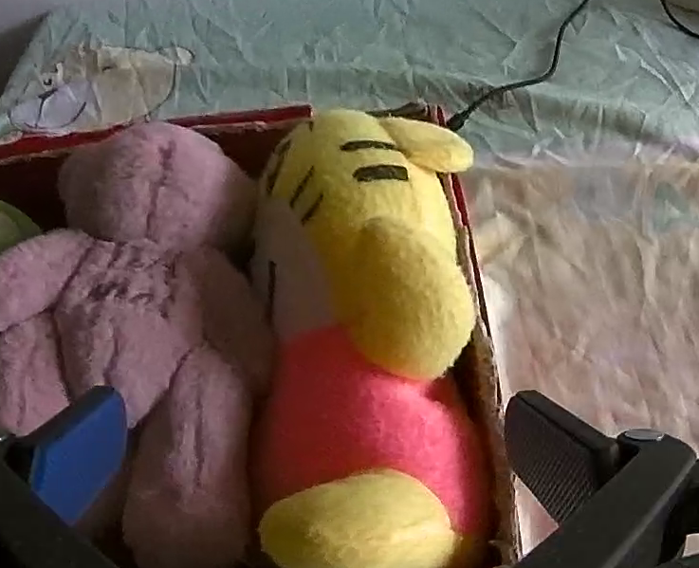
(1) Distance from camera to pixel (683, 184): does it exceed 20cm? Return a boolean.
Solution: true
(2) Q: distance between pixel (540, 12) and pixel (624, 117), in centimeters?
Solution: 14.8
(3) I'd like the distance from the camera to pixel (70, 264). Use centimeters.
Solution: 21.0
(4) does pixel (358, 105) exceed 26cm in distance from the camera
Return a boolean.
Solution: true
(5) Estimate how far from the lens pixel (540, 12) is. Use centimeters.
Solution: 54.7
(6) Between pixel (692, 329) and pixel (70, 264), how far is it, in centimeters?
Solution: 31.1
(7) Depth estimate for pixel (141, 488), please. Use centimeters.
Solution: 19.7
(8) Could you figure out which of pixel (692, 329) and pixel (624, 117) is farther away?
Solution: pixel (624, 117)
